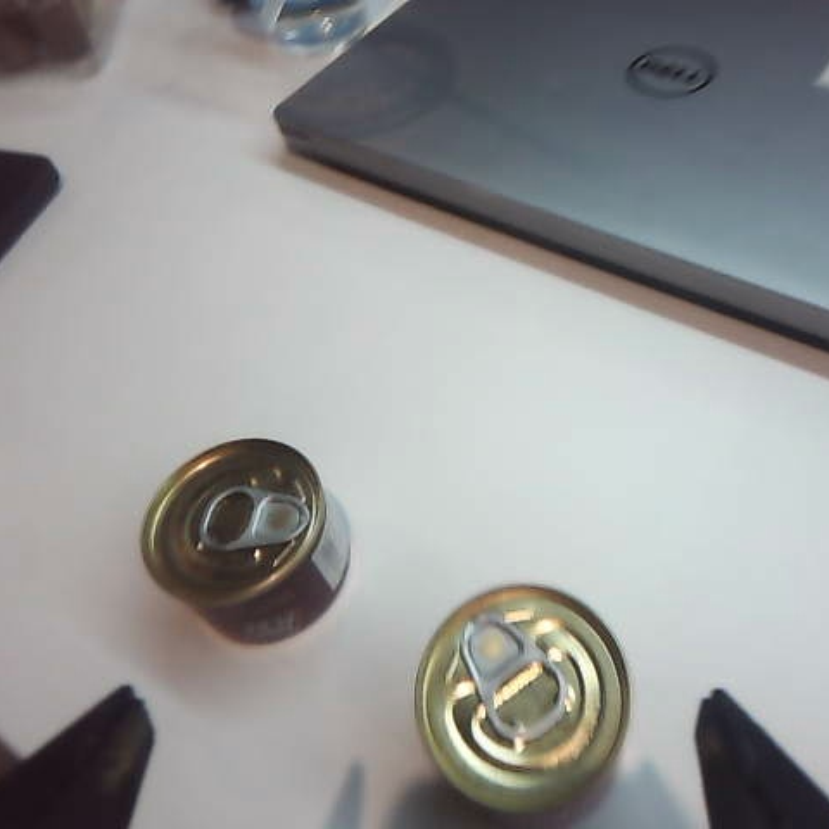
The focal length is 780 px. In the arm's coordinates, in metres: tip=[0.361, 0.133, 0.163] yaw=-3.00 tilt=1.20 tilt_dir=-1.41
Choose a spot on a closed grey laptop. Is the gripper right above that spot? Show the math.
Closed grey laptop: pixel (712, 154)
Where the gripper would land: below the picture
Error right in the picture ≈ 0.086 m
Error up in the picture ≈ 0.256 m
Picture right, in the arm's axes = (cos(yaw), sin(yaw)) = (cos(-3.00), sin(-3.00)) = (-0.990, -0.141)
Picture up, in the arm's axes = (-sin(yaw), cos(yaw)) = (0.141, -0.990)
Move = error right · picture right + error up · picture up = 0.086 · (-0.990, -0.141) + 0.256 · (0.141, -0.990) = (-0.049, -0.266) m
Target = tip + move = (0.361, 0.133) + (-0.049, -0.266) = (0.312, -0.133) m
Length of the move = √((-0.049)² + (-0.266)²) = 0.270 m
Lined up (within 0.02 m)? 0.270 ≥ 0.02, so no
